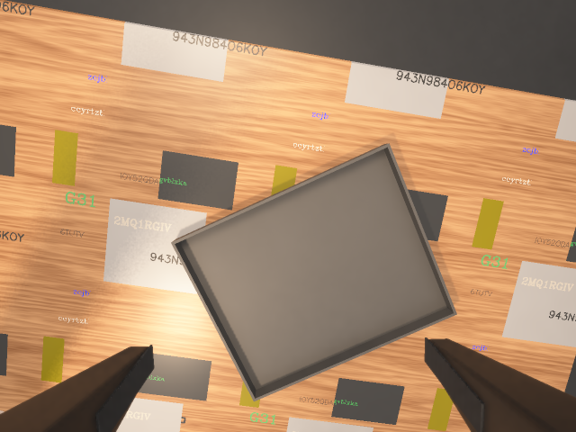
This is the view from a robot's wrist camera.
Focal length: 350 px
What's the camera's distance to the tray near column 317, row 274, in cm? Approximately 37.2 cm
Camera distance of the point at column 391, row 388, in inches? Approximately 15.7 in
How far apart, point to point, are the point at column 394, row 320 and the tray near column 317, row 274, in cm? Approximately 10.2 cm
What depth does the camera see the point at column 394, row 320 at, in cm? Approximately 38.2 cm
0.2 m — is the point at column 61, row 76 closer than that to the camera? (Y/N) N
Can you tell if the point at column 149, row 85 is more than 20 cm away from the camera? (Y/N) Y
